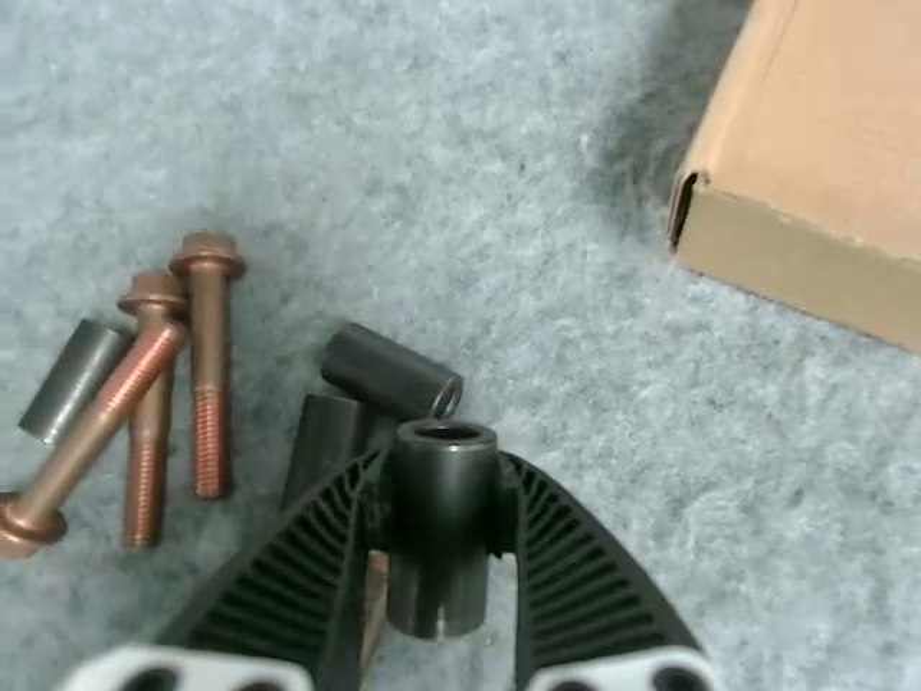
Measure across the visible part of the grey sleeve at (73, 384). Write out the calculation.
Real size: about 3.5 cm
Edges: (39, 440), (111, 324)
Size in pixels = sqrt((111 - 39)^2 + (440 - 324)^2) = 137 px
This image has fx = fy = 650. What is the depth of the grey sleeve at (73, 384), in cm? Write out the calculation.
Distance = focal length * real size / size in pixels = 650 * 3.5 / 137 = 16.6 cm
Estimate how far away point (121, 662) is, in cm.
7.0
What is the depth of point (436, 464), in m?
0.113
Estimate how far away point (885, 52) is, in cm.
18.2
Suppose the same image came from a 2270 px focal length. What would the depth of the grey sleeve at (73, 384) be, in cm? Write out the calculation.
Distance = focal length * real size / size in pixels = 2270 * 3.5 / 137 = 58.0 cm
